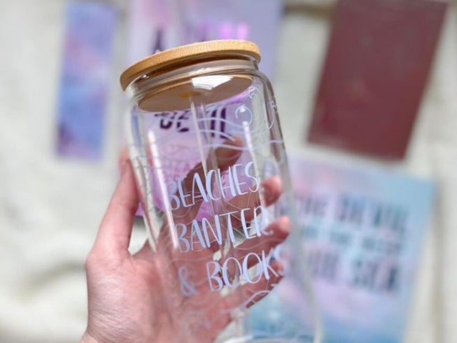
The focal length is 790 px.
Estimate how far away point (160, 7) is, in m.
0.541
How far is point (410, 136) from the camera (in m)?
0.538
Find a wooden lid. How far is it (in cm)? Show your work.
Pixel: (190, 56)
Edge pixels: (120, 76), (256, 45)
Size in the image = √((256 − 120)² + (76 − 45)²) = 139 px
Real size ≈ 6.8 cm
Depth = focal length × real size / size in the image = 790 × 6.8 / 139 = 38.6 cm
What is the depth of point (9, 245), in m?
0.568
